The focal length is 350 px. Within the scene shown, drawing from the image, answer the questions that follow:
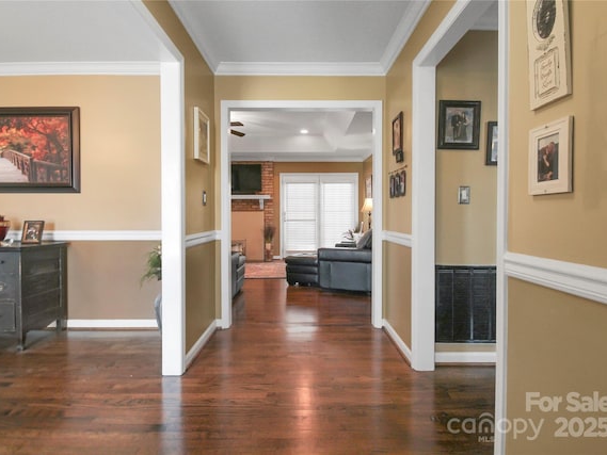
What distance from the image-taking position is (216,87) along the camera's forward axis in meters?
3.41

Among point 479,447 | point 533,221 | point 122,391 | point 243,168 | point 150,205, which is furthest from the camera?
point 243,168

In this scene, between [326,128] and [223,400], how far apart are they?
17.5 feet

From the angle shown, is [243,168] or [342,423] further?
[243,168]

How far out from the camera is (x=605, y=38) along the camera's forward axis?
0.95m

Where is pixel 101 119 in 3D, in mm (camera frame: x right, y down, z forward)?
(-1957, -1046, 3330)

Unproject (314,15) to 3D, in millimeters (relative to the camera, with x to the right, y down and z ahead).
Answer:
(77, -1566, 2573)

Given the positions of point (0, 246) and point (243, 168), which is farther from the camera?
point (243, 168)

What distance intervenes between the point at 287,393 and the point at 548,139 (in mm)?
1883

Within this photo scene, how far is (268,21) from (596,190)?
8.06ft

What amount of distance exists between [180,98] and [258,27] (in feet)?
2.95

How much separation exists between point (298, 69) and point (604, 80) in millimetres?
2845

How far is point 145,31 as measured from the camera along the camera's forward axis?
6.61ft

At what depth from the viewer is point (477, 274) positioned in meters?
2.65

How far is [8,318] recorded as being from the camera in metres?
2.78

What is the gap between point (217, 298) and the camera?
11.3 feet

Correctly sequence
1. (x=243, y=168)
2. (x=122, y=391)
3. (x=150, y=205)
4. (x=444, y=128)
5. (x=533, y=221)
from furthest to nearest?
1. (x=243, y=168)
2. (x=150, y=205)
3. (x=444, y=128)
4. (x=122, y=391)
5. (x=533, y=221)

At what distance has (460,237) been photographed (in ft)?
8.63

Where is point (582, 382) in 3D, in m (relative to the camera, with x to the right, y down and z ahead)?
(0.84, 0.46, 1.07)

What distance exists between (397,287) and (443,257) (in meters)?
0.57

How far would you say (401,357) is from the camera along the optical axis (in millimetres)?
2752

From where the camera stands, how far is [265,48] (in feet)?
10.1

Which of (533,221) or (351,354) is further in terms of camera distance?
(351,354)
